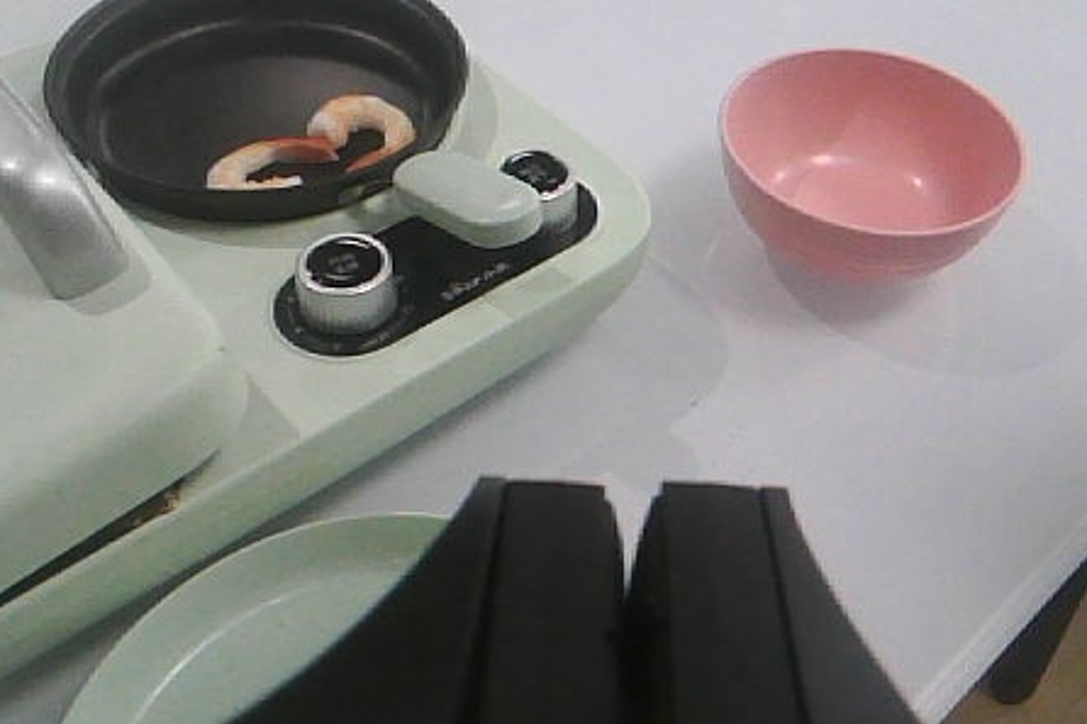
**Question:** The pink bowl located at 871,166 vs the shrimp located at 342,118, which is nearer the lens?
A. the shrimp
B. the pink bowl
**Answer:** A

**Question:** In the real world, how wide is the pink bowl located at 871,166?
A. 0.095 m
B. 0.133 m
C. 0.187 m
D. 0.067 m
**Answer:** B

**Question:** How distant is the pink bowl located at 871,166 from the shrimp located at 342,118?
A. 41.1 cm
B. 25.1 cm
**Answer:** B

